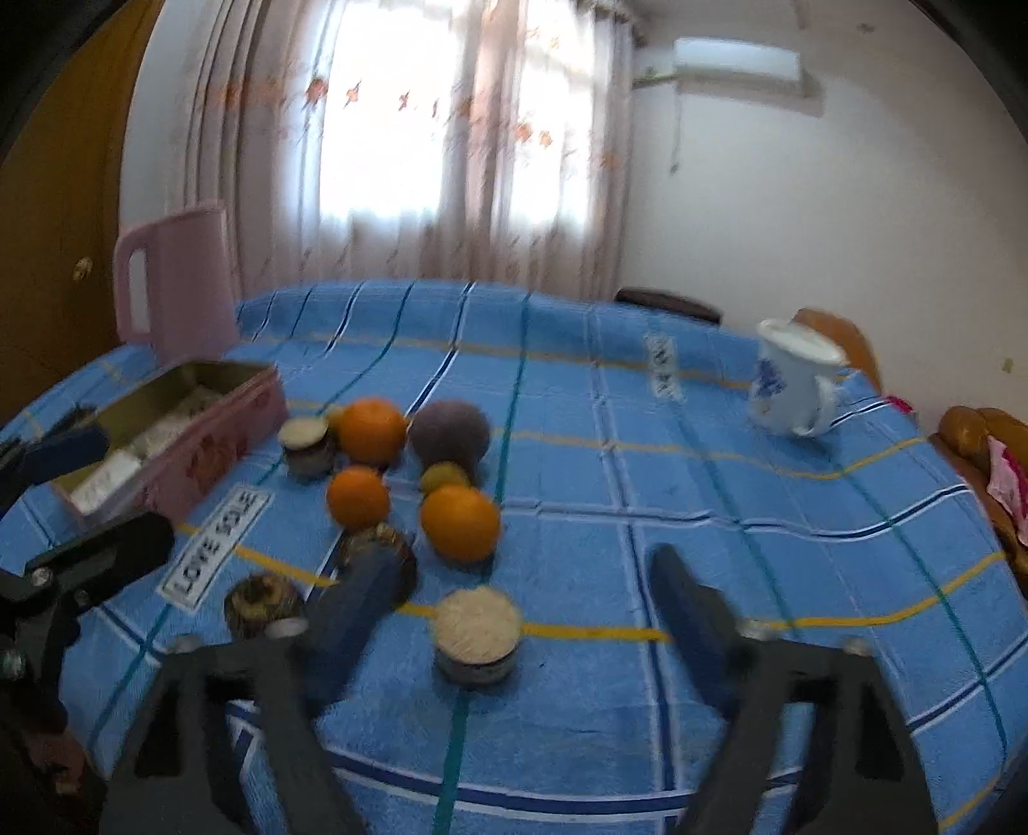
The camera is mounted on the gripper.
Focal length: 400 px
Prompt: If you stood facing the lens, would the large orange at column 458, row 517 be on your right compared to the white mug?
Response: yes

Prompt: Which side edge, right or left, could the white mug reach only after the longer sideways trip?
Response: left

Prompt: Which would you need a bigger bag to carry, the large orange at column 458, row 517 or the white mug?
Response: the white mug

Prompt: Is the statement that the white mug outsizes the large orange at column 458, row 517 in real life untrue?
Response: no

